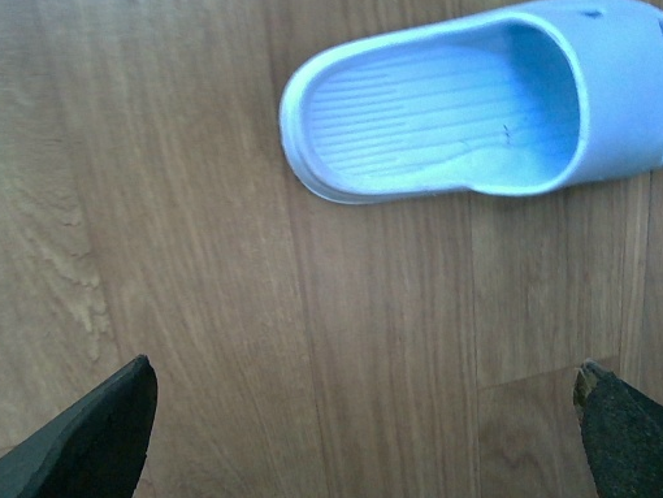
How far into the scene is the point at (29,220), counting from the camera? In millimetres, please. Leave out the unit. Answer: 265
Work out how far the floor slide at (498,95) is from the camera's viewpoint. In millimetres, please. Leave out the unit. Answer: 285
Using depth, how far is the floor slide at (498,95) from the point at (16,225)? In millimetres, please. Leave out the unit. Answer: 265
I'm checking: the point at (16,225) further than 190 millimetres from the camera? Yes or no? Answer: Yes
